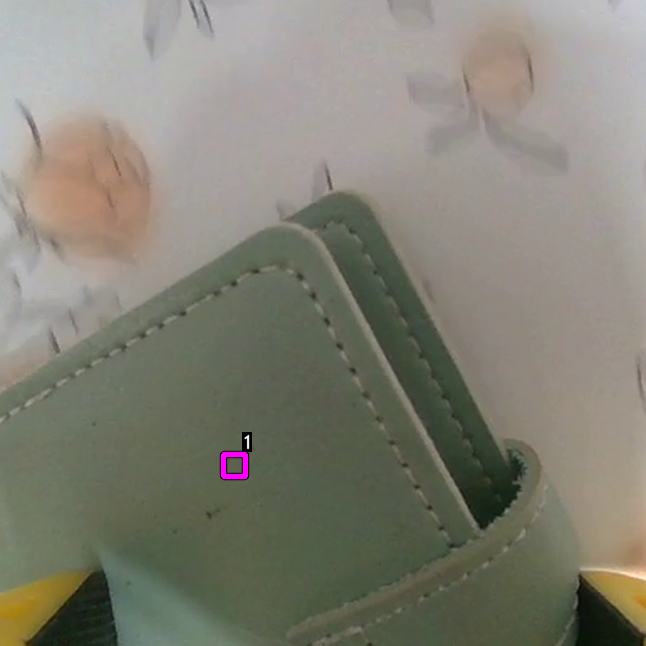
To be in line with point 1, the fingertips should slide 0.5 inches to the left.
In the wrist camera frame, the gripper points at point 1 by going up.
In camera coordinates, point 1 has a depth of 3.0 inches.
